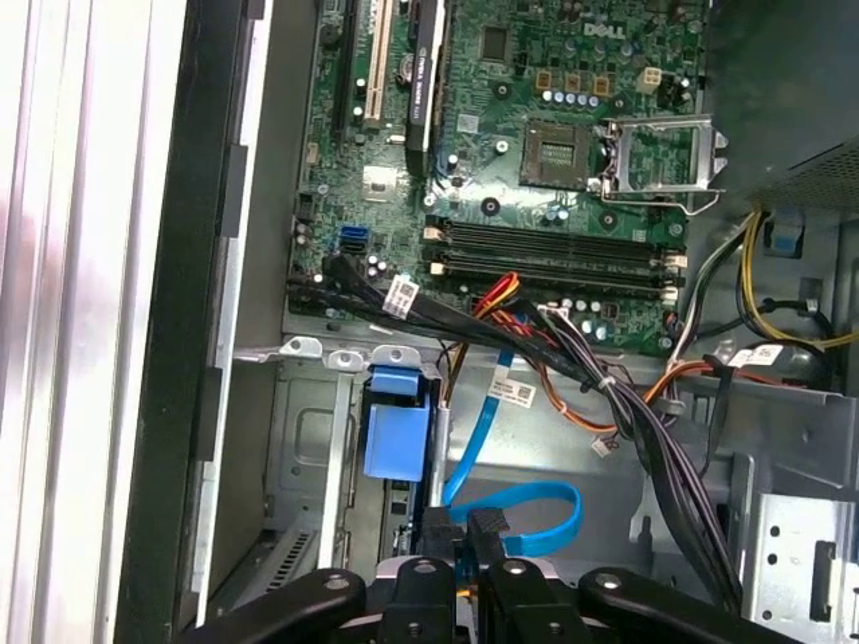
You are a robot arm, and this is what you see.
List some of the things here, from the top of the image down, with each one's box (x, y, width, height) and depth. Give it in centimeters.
- green motherboard: [290, 0, 416, 356]; 33.5 cm
- metal CPU socket bracket: [599, 115, 128, 101]; 33.3 cm
- yellow cable: [741, 209, 118, 140]; 31.7 cm
- black cable bundle: [290, 255, 451, 359]; 23.1 cm
- blue plastic latch: [369, 366, 51, 31]; 18.7 cm
- blue plastic latch: [364, 394, 67, 88]; 19.2 cm

